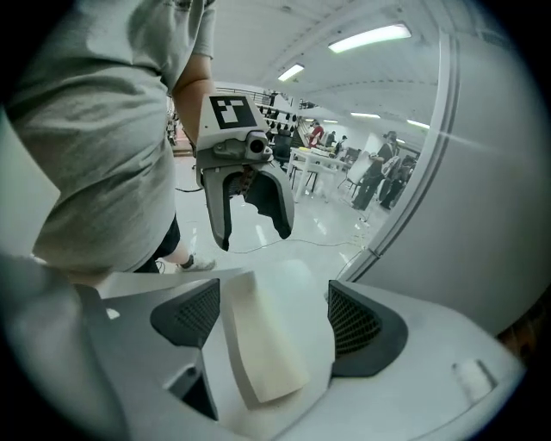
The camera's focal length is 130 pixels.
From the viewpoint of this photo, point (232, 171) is 15.0 cm away.
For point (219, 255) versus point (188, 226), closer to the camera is point (219, 255).
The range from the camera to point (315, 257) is 125.3 cm.
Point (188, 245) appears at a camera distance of 106.3 cm.
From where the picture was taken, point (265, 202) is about 21.6 cm away.
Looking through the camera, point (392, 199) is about 285.4 cm away.
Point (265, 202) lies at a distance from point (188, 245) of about 118.8 cm.
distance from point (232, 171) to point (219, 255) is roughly 108.7 cm
